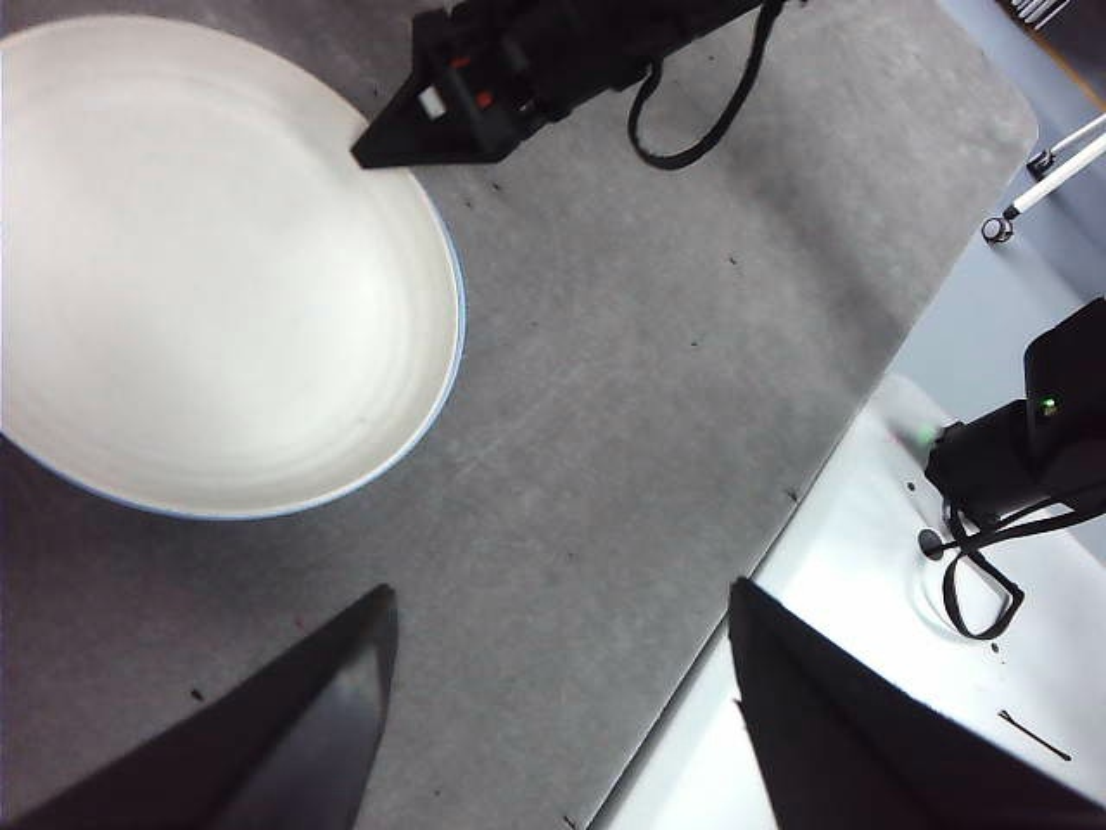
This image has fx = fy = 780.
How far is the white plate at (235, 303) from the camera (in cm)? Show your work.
Actual size: about 19.0 cm
Edge pixels: (231, 37), (231, 516)
Size in the image = 516 - 37 = 479 px
Depth = focal length * actual size / size in the image = 780 * 19.0 / 479 = 30.9 cm
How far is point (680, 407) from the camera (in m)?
0.45
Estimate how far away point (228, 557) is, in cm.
31.5
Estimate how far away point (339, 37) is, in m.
0.45
